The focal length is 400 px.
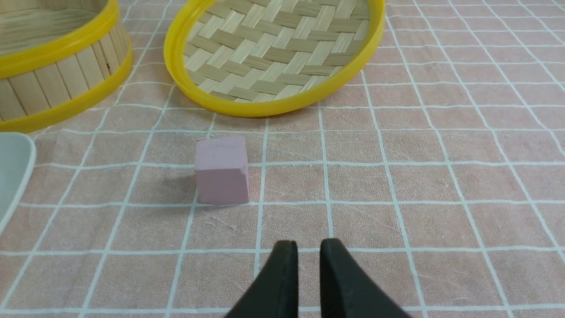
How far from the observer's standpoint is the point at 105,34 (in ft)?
1.207

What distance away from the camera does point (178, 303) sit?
23.1cm

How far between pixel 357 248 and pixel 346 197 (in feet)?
0.147

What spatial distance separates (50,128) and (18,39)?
5.62 inches

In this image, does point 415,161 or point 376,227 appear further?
point 415,161

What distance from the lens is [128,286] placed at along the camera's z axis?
239mm

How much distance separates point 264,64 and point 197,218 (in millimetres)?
195

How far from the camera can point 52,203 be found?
28.8 cm

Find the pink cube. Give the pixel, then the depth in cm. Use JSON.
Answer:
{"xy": [221, 170], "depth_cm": 26.2}

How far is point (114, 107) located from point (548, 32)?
49.7cm

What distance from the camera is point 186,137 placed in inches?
13.34

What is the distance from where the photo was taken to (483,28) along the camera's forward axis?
1.610 feet

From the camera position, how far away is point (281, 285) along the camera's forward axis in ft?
0.287

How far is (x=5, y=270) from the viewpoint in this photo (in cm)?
24.7

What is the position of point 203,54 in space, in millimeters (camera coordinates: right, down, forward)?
(-92, -118, 425)

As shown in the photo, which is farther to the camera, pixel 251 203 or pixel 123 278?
pixel 251 203

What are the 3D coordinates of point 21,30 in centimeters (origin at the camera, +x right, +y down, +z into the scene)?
(-29.3, -14.8, 43.5)

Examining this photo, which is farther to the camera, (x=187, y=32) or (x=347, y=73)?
(x=187, y=32)
